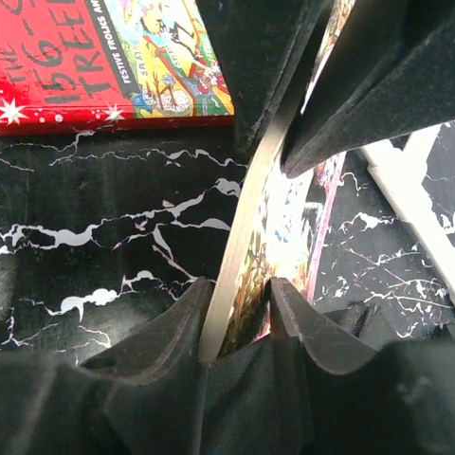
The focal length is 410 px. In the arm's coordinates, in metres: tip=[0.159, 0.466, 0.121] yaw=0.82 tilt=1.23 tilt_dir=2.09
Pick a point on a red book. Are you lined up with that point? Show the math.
Red book: pixel (90, 57)
Spot straight below the gripper: (127, 301)
Offset right in the picture ≈ -0.038 m
Offset up in the picture ≈ 0.120 m
Picture right, in the arm's axes = (cos(yaw), sin(yaw)) = (cos(0.82), sin(0.82)) = (0.682, 0.731)
Picture up, in the arm's axes = (-sin(yaw), cos(yaw)) = (-0.731, 0.682)
Move = offset right * picture right + offset up * picture up = -0.038 * (0.682, 0.731) + 0.120 * (-0.731, 0.682) = (-0.114, 0.054) m
New position = tip + move = (0.159, 0.466) + (-0.114, 0.054) = (0.045, 0.520) m
Length of the move = sqrt((-0.114)^2 + 0.054^2) = 0.126 m
Lined up (within 0.02 m)? 0.126 >= 0.02, so no
